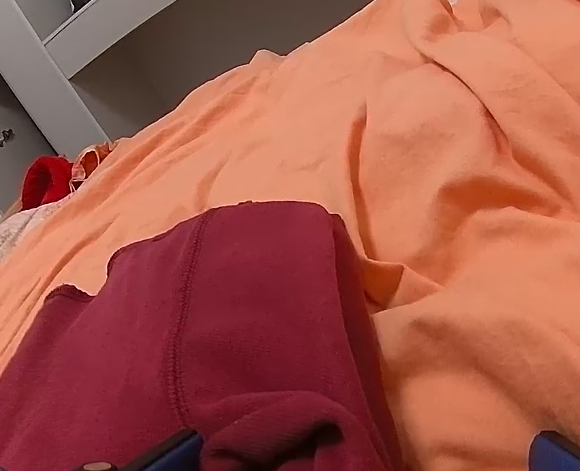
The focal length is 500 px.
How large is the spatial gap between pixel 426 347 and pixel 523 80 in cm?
15.6

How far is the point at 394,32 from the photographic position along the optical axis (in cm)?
44.7

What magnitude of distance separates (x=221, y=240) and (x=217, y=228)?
13 mm

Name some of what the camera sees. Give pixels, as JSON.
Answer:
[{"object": "garment", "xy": [199, 335]}]

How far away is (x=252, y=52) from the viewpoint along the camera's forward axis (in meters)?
2.252

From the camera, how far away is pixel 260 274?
21.4 cm

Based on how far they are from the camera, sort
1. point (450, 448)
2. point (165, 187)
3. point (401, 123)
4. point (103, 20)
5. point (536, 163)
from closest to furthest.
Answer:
point (450, 448)
point (536, 163)
point (401, 123)
point (165, 187)
point (103, 20)

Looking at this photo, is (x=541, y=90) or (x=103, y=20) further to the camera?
(x=103, y=20)

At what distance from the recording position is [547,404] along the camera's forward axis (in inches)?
4.96

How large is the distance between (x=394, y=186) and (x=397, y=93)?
0.080m

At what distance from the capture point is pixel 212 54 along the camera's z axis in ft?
7.496

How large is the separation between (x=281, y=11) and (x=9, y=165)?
1.414 meters

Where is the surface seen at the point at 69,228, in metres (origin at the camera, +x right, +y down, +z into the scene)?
(-0.291, -0.018, 0.619)

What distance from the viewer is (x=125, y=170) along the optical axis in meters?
0.631

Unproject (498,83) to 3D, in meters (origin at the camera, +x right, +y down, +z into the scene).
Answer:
(0.105, -0.083, 0.241)

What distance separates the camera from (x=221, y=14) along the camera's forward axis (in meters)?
2.162

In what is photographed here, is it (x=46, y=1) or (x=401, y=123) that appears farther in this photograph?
(x=46, y=1)

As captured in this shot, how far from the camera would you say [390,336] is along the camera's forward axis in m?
0.182
